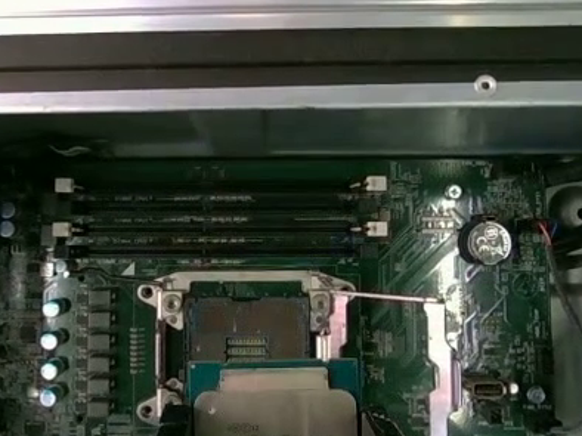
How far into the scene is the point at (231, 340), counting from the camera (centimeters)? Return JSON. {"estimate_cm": 27.5}
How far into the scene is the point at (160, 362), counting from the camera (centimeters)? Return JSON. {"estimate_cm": 27.0}
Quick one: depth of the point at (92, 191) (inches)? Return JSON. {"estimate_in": 10.7}
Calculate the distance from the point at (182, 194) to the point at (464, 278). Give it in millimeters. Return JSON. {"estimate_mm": 139}
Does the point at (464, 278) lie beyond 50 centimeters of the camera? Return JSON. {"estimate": false}
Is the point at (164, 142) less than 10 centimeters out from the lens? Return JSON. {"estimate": false}
